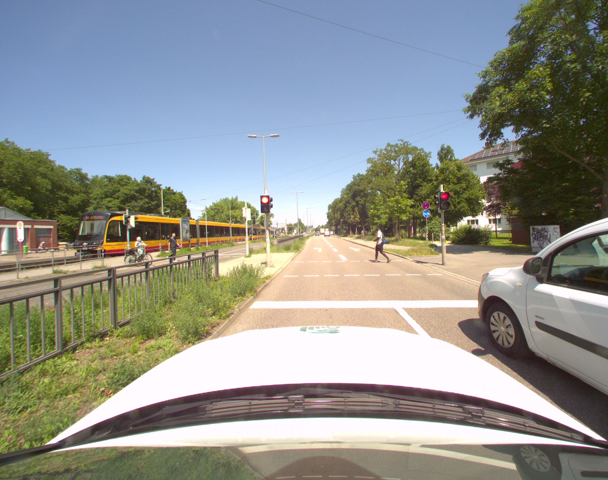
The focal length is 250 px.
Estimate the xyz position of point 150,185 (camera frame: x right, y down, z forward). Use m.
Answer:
(-35.10, -12.43, 58.70)

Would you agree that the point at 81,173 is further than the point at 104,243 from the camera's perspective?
Yes

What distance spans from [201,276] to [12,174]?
66929 millimetres

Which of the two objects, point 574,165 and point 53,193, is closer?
point 574,165

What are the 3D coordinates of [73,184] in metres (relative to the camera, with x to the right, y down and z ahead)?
(-61.21, -14.64, 68.99)

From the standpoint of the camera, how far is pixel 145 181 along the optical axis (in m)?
58.5

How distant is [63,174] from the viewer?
220 feet

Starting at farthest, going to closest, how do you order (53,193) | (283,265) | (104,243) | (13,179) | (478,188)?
(53,193), (13,179), (478,188), (104,243), (283,265)

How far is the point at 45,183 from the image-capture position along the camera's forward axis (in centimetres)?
5374

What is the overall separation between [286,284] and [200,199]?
26.3 m

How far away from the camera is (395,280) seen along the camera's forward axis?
746 cm

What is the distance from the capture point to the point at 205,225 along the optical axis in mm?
32460

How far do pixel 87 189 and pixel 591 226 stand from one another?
9430 cm

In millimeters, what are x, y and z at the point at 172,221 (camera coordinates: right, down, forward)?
(-12985, -1824, 25287)

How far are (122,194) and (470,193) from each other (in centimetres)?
6332

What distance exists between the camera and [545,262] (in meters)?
2.43

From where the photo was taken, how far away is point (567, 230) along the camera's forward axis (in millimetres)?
2213

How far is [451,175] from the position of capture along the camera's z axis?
2890 centimetres

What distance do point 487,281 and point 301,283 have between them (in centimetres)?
496

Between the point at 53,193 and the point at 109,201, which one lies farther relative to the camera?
the point at 53,193

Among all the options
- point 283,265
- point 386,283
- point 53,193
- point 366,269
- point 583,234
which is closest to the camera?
point 583,234

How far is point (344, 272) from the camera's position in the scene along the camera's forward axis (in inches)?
360

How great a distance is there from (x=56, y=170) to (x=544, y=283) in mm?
95021
